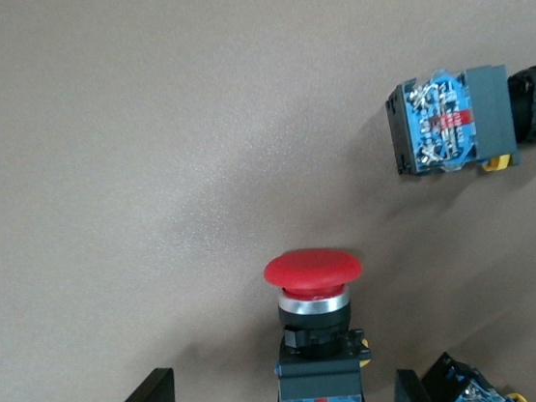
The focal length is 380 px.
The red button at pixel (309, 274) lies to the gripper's right.
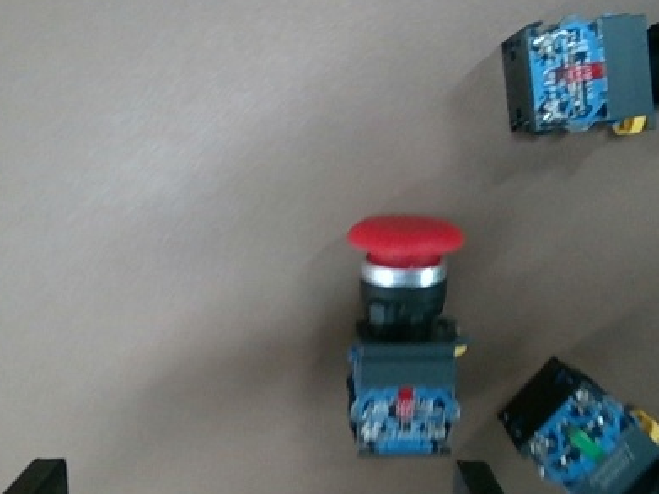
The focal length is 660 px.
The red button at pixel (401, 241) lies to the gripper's right.
